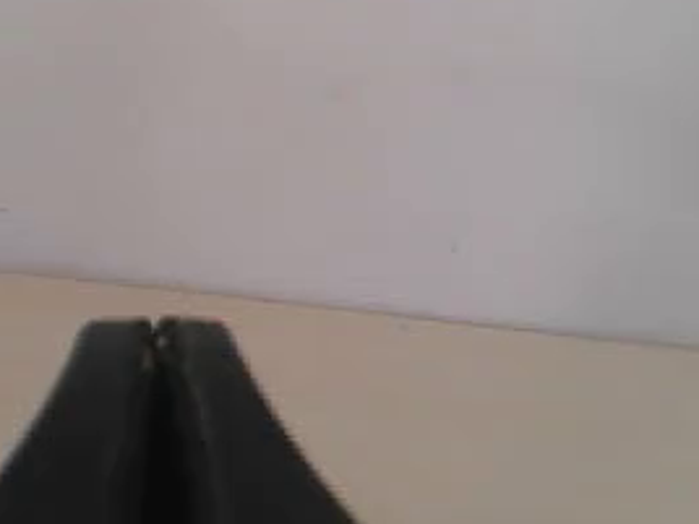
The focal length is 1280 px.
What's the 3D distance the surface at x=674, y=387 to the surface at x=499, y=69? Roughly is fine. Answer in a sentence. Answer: The estimated distance from the surface at x=499, y=69 to the surface at x=674, y=387 is 195 mm.
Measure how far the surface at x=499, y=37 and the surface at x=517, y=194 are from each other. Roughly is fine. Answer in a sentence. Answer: The 3D distance between the surface at x=499, y=37 and the surface at x=517, y=194 comes to 91 mm.
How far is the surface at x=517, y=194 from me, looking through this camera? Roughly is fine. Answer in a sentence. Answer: The surface at x=517, y=194 lies at roughly 725 mm from the camera.
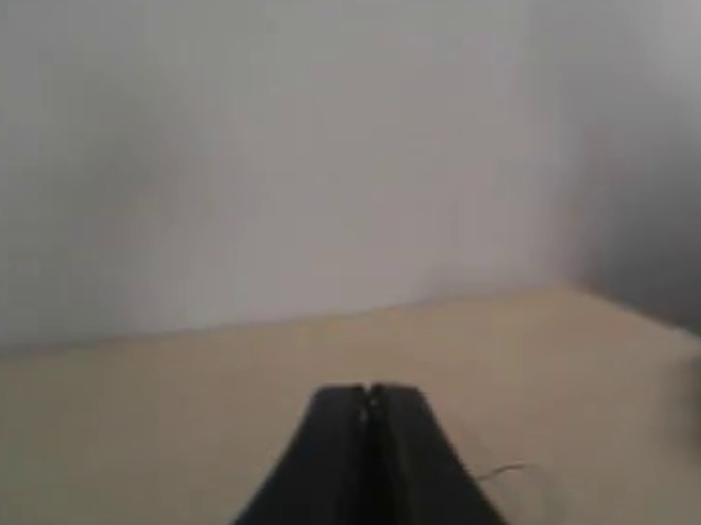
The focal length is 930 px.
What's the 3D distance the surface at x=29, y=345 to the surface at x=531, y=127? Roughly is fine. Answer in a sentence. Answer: The estimated distance from the surface at x=531, y=127 to the surface at x=29, y=345 is 570 mm.
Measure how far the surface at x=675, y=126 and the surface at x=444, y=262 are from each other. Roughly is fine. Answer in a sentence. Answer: The 3D distance between the surface at x=675, y=126 and the surface at x=444, y=262 comes to 401 mm.
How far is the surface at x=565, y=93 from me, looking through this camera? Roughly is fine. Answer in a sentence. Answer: The surface at x=565, y=93 lies at roughly 1034 mm from the camera.
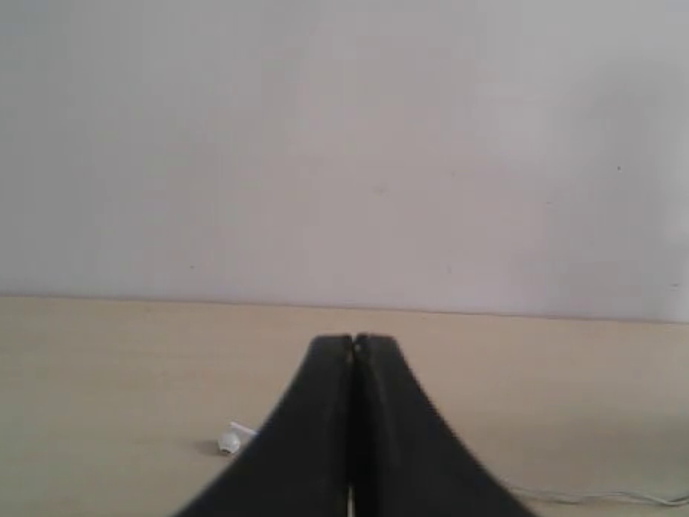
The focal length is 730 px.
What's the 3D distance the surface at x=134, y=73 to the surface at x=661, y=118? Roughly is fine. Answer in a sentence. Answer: The estimated distance from the surface at x=661, y=118 to the surface at x=134, y=73 is 489 mm.
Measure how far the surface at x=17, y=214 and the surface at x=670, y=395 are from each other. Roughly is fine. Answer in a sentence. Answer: The 3D distance between the surface at x=17, y=214 and the surface at x=670, y=395 comes to 583 mm.
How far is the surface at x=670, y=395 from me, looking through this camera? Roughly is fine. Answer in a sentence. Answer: The surface at x=670, y=395 lies at roughly 639 mm from the camera.
